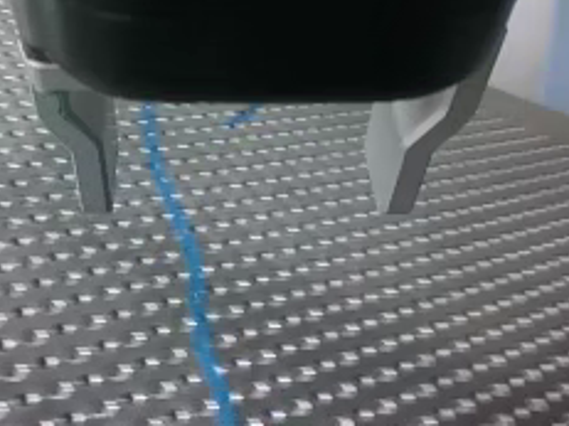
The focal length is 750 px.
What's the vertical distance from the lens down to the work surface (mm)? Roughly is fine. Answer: The camera is at 272 mm.
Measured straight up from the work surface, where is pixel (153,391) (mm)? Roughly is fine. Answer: It's 0 mm up.
